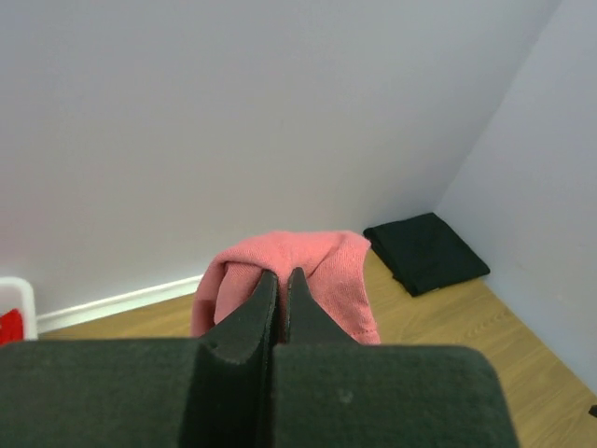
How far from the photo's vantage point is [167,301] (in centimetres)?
67.9

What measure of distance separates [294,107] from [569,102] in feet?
1.82

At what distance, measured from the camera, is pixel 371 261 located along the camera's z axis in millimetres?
865

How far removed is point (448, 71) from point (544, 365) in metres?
0.62

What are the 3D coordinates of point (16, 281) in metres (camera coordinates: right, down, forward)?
(-0.416, 0.077, 0.528)

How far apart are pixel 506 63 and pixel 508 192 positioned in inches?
11.12

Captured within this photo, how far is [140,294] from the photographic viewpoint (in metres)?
0.67

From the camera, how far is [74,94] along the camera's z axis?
0.41m

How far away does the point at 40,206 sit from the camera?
478mm

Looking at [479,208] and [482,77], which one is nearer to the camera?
[482,77]

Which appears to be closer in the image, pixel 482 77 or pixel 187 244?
pixel 187 244

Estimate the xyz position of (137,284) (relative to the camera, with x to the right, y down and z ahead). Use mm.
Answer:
(-298, 102, 663)

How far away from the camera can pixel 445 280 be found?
0.83 meters

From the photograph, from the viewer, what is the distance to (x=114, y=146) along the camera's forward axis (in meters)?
0.47

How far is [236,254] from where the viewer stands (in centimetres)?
14.9

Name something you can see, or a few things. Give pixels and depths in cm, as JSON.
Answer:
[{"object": "red shirt", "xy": [8, 329], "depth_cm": 50.0}]

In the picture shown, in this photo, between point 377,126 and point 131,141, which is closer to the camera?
point 131,141

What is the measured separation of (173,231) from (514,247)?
756 mm
